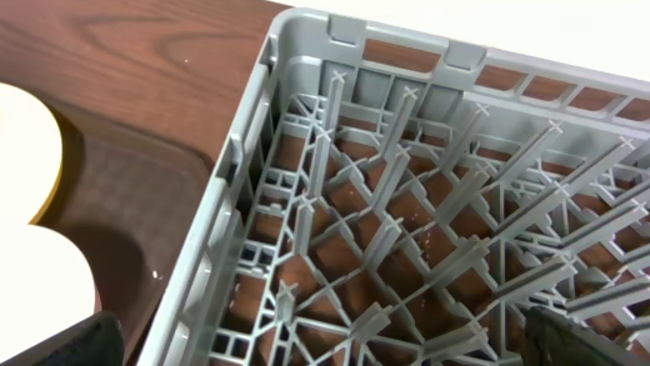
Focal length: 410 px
the point at (x=383, y=48) or the point at (x=140, y=74) farther away = point at (x=140, y=74)
the point at (x=256, y=357) or the point at (x=551, y=220) farther away = point at (x=551, y=220)
the point at (x=100, y=289) or the point at (x=538, y=88) farther away = point at (x=538, y=88)
distance the point at (x=383, y=48) to the point at (x=256, y=357) (centimeters) = 25.5
measured depth of the point at (x=74, y=362) (centimeters) = 7.6
